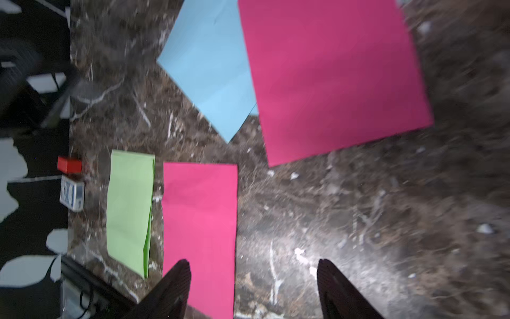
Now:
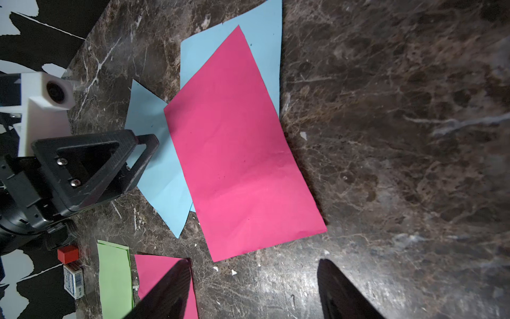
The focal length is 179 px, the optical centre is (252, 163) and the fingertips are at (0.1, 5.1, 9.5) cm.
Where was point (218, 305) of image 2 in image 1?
[266, 209]
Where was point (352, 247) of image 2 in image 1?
[454, 143]
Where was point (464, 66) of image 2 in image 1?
out of view
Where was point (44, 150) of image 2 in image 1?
out of view
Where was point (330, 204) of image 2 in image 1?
[438, 101]
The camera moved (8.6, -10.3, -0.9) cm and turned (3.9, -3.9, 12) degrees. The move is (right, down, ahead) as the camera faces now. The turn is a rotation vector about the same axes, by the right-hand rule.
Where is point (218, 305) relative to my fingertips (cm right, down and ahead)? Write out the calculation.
Same point in image 1: (266, 209)
Lens distortion: small, but non-square pixels can throw off triangulation
Depth ≈ 22.3 cm
Right of the camera ≈ -4.2 cm
Down from the camera ≈ 16.4 cm
From the fingertips = (right, down, depth) - fingertips = (-4.2, 16.4, 22.3) - (0.1, 5.1, 9.5) = (-4.3, 11.3, 12.8) cm
Between the fingers? no
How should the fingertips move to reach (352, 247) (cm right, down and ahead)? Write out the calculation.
Same point in image 1: (454, 143)
Lens distortion: small
With the camera's turn undone = (454, 143) rotated by (-3.9, 3.9, -12) degrees = (473, 108)
Parallax in y = 108 - 247 = -139 px
Pixels from centre = 108 - 163 = -55 px
Depth = (focal length × move down - pixels from centre × move ahead) / parallax = (179 × (-10.3) - (-55) × (-0.9)) / (-139) = (-1843.7 - 49.5) / (-139) = -1893.2 / (-139) = 13.6 cm
Right of the camera ≈ 7.6 cm
Down from the camera ≈ 5.9 cm
From the fingertips = (right, down, depth) - fingertips = (7.6, 5.9, 13.6) - (0.1, 5.1, 9.5) = (7.5, 0.8, 4.1) cm
Between the fingers? no
